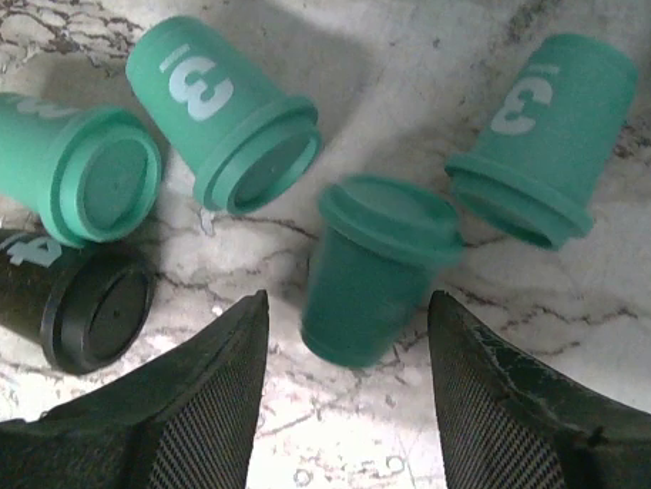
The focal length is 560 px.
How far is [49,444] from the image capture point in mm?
46

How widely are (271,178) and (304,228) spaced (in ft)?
0.069

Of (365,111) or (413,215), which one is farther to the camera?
(365,111)

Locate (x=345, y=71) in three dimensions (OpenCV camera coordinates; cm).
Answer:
(0.5, -4.6, 14.9)

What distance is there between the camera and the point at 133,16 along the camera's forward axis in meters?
0.155

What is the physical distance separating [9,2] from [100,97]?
0.036m

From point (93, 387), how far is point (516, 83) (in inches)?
5.92

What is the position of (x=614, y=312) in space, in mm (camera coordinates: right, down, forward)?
(80, 19, 150)

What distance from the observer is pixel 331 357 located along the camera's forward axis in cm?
13.4

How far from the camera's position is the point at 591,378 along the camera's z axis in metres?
0.154

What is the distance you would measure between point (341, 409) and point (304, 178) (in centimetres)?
6.9

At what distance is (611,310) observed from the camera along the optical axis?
5.89 inches

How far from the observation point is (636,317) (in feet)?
0.489

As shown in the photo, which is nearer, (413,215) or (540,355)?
(413,215)

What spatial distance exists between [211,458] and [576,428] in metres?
0.057

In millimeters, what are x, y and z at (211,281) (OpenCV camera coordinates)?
(-33, 11, 165)

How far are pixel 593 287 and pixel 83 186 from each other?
13.3 centimetres

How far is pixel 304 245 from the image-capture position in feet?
0.522

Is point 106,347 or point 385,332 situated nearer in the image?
point 385,332

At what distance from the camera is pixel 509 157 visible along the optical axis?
0.118m

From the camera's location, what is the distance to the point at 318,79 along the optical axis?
150mm
